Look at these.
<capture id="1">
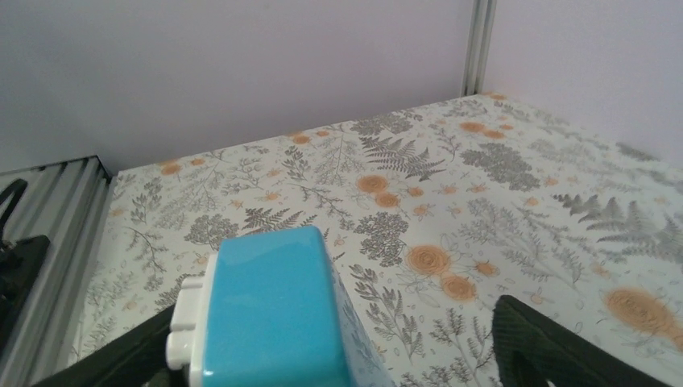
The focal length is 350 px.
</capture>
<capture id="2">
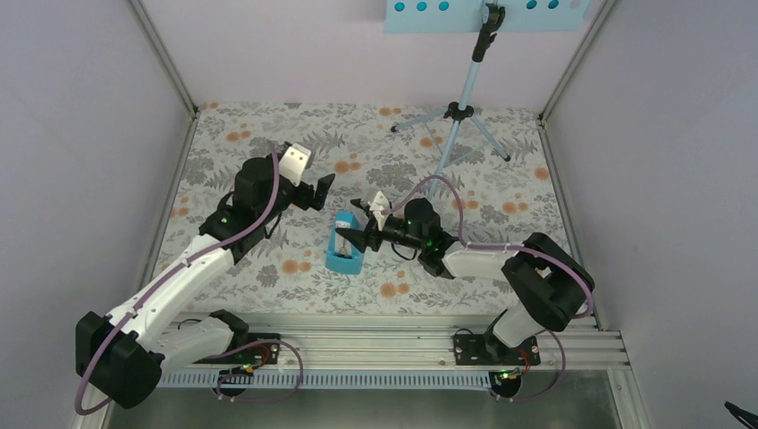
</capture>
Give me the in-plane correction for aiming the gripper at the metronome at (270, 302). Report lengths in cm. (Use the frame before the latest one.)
Left: 1.6 centimeters; up: 2.4 centimeters.

